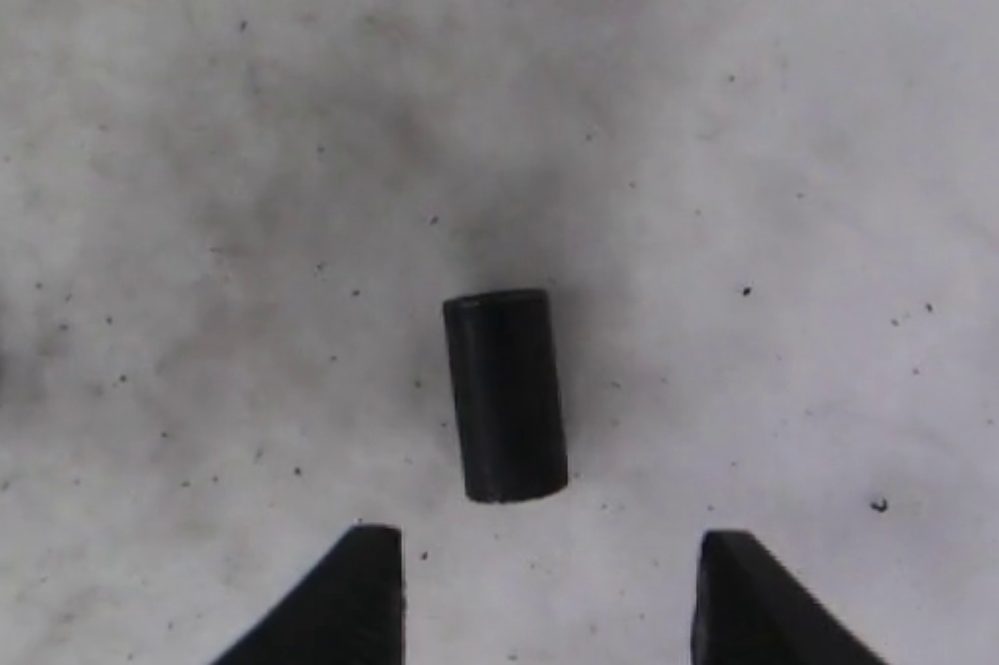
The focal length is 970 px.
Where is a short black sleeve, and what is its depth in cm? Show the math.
Pixel: (505, 394)
Edge pixels: (494, 291), (519, 501)
Apparent size = √((519 - 494)² + (501 - 291)²) = 211 px
Real size ≈ 3.4 cm
Distance from the camera = focal length · real size / apparent size = 970 · 3.4 / 211 = 15.6 cm
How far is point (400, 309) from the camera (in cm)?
16.8
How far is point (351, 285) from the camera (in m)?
0.168
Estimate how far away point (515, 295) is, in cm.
15.5
